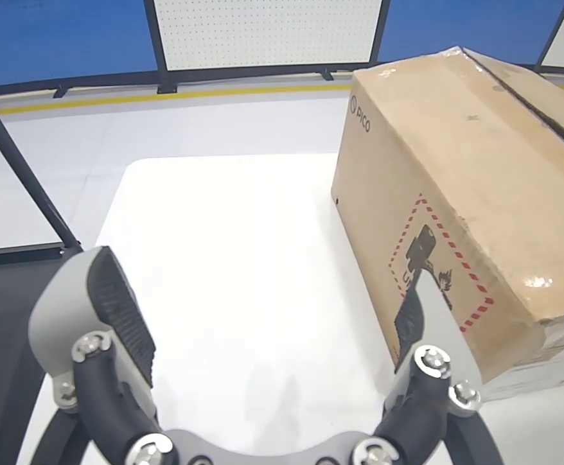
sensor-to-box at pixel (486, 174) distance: 210 millimetres
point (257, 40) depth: 2095 millimetres
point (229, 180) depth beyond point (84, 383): 408 millimetres
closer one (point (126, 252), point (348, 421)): point (348, 421)
